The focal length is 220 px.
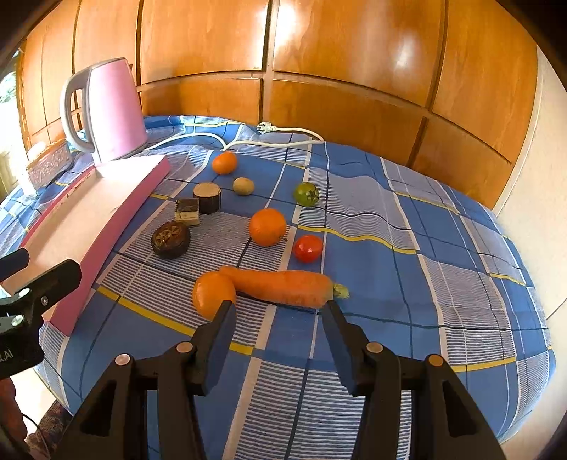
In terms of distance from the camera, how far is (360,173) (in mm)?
364

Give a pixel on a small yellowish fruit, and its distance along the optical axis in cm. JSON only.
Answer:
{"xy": [243, 186], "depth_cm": 28.3}

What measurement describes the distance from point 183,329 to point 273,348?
0.072 m

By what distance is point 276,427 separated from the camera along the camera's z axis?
0.353ft

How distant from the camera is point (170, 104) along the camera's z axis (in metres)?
0.449

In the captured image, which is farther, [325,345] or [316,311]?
[316,311]

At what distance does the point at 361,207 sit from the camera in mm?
292

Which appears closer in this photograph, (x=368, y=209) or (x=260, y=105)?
(x=368, y=209)

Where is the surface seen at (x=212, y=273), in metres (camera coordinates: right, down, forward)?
(-0.051, 0.021, 0.163)

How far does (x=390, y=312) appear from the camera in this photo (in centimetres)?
17.9

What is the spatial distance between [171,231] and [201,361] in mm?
162

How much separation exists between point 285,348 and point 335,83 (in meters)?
0.507

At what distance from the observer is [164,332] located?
0.481 feet

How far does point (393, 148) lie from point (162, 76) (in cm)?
63.6

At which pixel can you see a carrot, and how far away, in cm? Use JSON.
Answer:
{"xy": [284, 287], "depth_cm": 16.9}

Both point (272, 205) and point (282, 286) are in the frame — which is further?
point (272, 205)

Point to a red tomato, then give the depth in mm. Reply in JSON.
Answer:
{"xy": [308, 248], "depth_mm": 207}

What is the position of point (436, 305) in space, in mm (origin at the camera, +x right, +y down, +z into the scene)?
(170, 64, 185)

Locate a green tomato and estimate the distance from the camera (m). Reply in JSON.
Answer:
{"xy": [306, 194], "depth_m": 0.273}

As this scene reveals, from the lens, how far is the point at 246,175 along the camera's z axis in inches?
13.01

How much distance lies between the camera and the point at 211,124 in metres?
0.469
